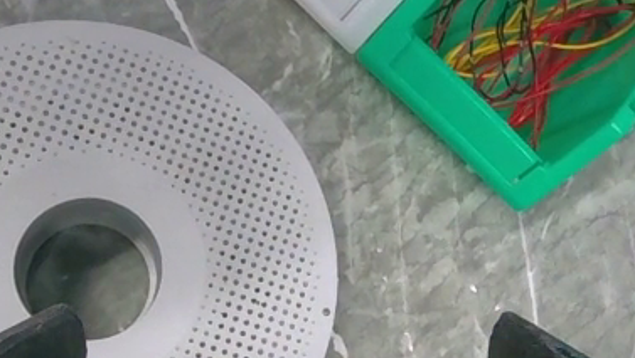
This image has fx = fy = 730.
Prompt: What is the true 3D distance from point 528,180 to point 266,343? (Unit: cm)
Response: 16.8 cm

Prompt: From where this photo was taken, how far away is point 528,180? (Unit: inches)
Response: 14.8 in

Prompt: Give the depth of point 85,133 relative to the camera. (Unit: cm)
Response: 28.6 cm

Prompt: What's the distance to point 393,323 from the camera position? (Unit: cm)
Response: 37.8 cm

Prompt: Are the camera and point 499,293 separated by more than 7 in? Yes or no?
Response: yes

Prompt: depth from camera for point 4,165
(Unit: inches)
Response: 10.8 in

